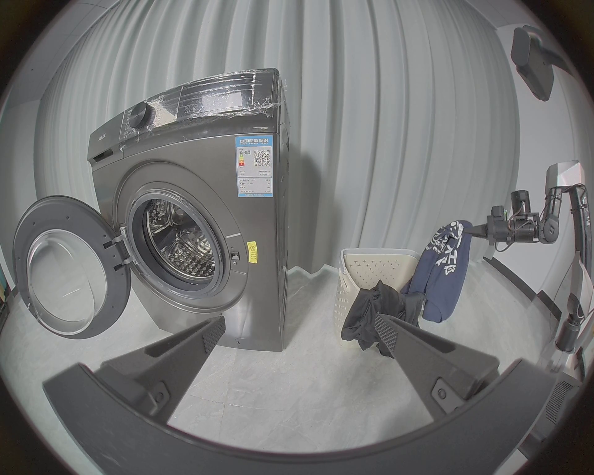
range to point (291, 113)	650 mm
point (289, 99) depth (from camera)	607 mm
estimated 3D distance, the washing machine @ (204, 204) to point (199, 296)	285 mm
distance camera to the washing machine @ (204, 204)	306 mm
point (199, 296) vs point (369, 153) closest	Point (199, 296)
